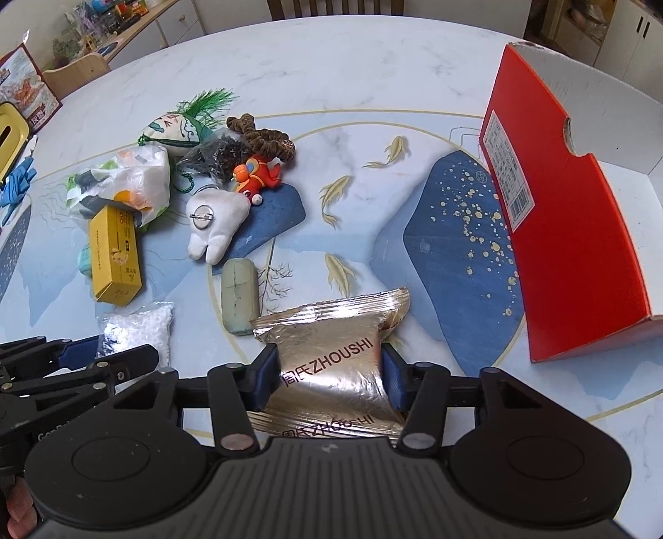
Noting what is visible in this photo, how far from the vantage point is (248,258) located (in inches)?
8.13

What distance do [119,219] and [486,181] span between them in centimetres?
30.7

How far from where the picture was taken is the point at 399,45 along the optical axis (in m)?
0.329

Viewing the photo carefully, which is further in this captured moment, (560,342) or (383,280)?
(383,280)

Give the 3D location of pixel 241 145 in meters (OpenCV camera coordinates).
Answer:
(-0.073, -0.111, 0.239)

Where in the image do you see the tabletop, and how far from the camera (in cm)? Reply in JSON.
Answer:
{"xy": [373, 104], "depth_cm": 27.6}

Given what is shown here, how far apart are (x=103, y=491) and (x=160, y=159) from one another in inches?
9.94

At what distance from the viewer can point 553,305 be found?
5.86 inches

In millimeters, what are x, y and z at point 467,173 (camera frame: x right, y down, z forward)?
(118, -87, 233)

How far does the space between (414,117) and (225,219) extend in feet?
0.658

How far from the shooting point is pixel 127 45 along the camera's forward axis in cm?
49.0

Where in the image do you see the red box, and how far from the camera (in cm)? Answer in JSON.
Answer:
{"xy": [571, 249], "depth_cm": 13.0}

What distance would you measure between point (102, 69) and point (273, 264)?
0.707 metres

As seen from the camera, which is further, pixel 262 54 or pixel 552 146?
pixel 262 54

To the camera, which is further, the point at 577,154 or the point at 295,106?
the point at 295,106

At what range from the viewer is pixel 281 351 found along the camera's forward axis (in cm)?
13.3

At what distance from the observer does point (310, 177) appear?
0.804ft

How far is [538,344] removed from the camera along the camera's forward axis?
164 millimetres

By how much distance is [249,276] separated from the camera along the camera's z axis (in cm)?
19.9
